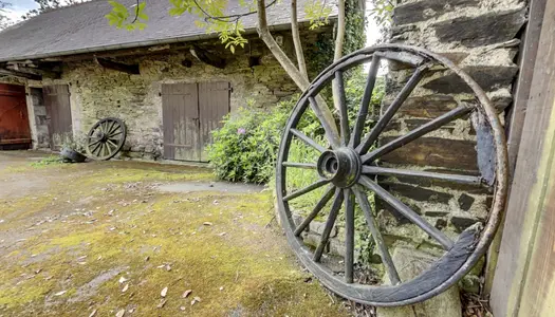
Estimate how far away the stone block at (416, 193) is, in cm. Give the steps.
Opposite edges: (379, 184), (449, 200)
Physical span ~ 38.2 cm
Apparent span = sqrt((449 - 379)**2 + (200 - 184)**2) = 72 px
Focal length ~ 250 px
Depth = focal length * physical span / apparent span = 250 * 38.2 / 72 = 132.6 cm
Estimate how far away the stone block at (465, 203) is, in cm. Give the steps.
Opposite edges: (469, 195), (460, 209)
Physical span ~ 8.0 cm
Apparent span = sqrt((469 - 460)**2 + (209 - 195)**2) = 17 px
Depth = focal length * physical span / apparent span = 250 * 8.0 / 17 = 117.6 cm
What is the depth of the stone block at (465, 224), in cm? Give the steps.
Opposite edges: (450, 218), (477, 221)
Physical span ~ 13.3 cm
Apparent span = sqrt((477 - 450)**2 + (221 - 218)**2) = 27 px
Depth = focal length * physical span / apparent span = 250 * 13.3 / 27 = 123.1 cm
